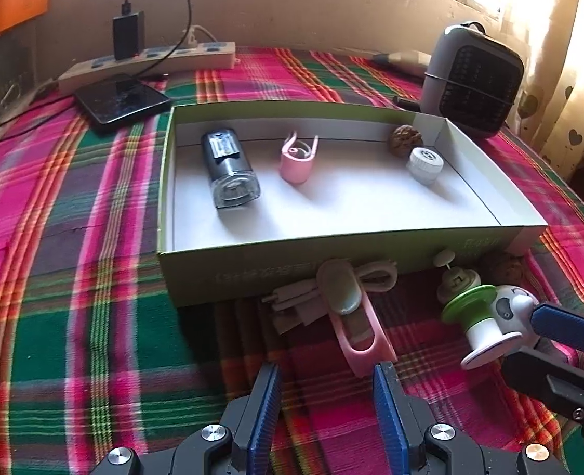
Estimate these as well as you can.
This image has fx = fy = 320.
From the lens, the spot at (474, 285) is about 14 cm away.
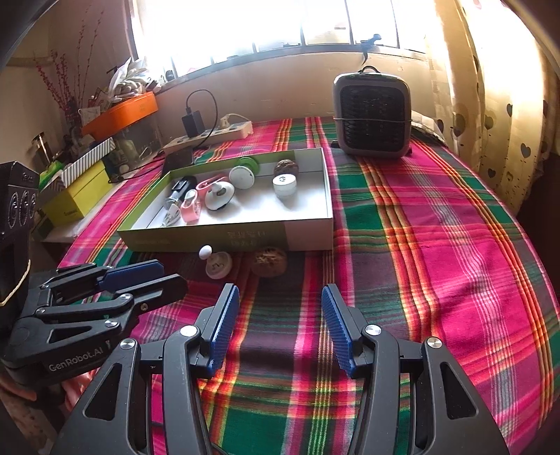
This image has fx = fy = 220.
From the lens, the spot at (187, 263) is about 20 cm away.
